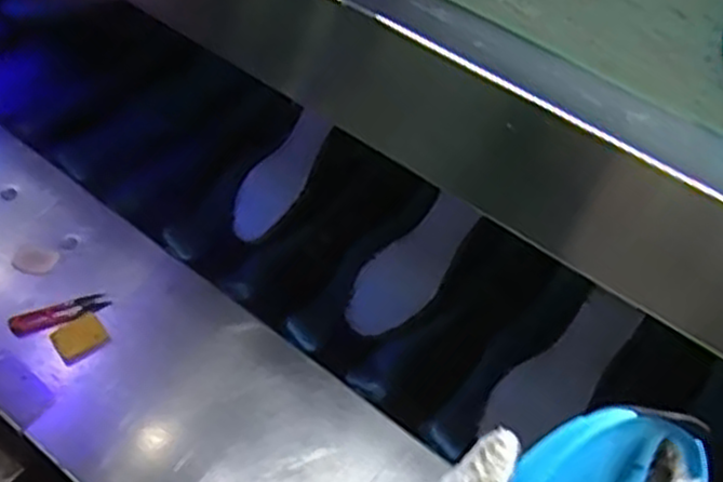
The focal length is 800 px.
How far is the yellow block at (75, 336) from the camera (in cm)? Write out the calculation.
Endpoints: (56, 351), (104, 325)
Real size ≈ 5.6 cm
Size in pixels = √((104 − 56)² + (351 − 325)²) = 55 px
Depth = focal length × real size / size in pixels = 800 × 5.6 / 55 = 81.5 cm
